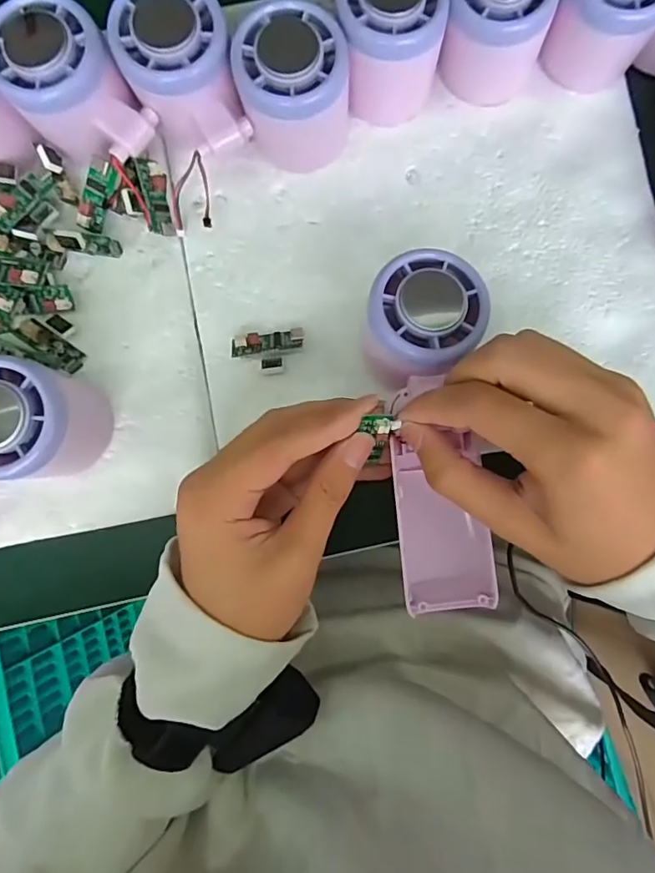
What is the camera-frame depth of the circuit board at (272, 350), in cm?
28.0
